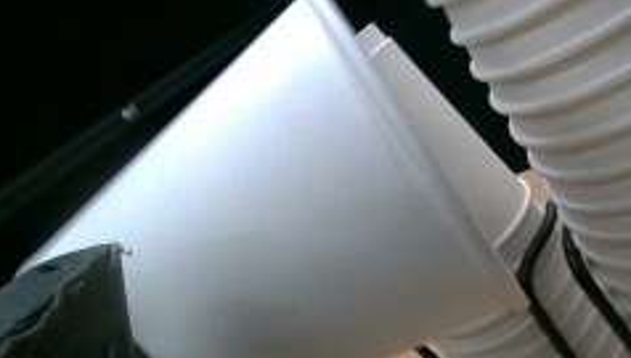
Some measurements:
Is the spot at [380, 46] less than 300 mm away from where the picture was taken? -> yes
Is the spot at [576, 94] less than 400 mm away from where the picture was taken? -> yes
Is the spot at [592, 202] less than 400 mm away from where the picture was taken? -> yes
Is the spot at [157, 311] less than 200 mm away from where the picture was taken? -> yes
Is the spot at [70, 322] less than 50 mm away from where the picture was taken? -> no
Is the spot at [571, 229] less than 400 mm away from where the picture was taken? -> yes
